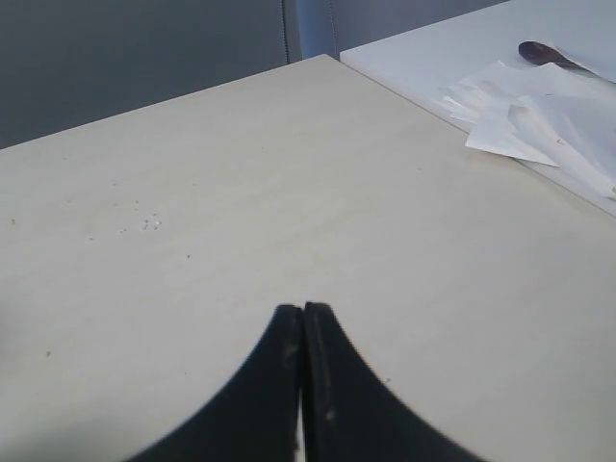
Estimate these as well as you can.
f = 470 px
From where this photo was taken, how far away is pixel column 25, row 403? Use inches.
12.0

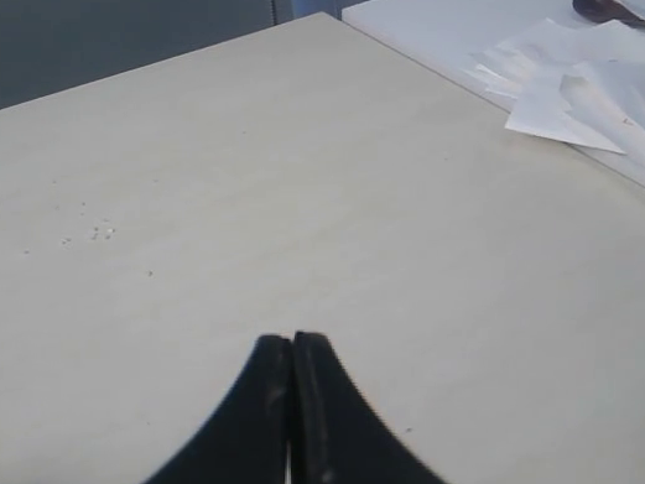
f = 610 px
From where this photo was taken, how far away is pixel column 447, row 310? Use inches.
13.5

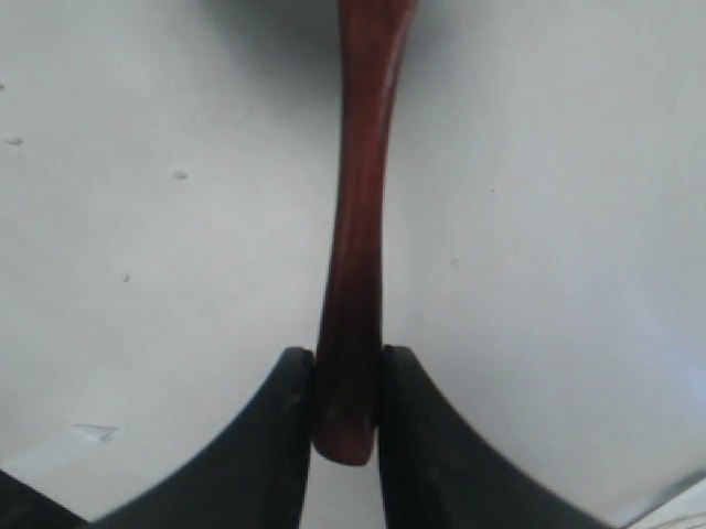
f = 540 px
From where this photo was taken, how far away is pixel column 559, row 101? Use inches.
8.3

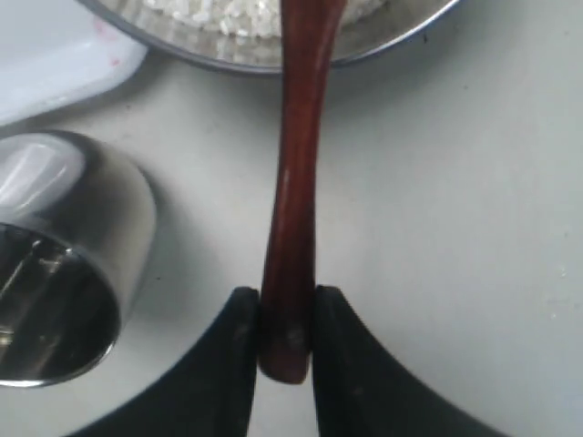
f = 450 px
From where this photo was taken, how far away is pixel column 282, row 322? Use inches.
4.2

